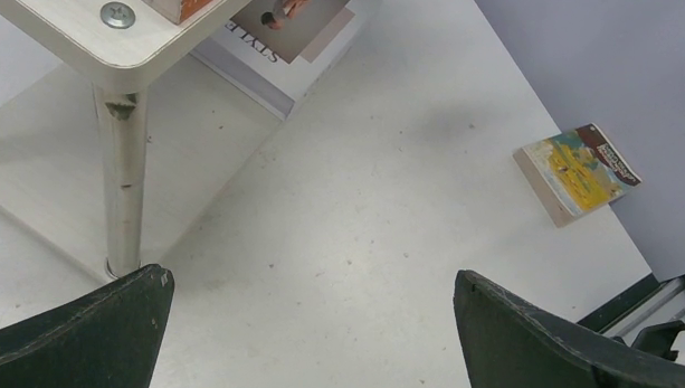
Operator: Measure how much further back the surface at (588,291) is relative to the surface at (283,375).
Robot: About 0.214 m
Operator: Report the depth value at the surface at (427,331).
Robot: About 0.564 m
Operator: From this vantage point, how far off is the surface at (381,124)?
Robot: About 0.682 m
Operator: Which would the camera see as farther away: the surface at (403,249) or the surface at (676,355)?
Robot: The surface at (403,249)
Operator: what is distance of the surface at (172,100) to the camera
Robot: About 0.498 m
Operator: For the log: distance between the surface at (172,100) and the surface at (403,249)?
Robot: About 0.319 m
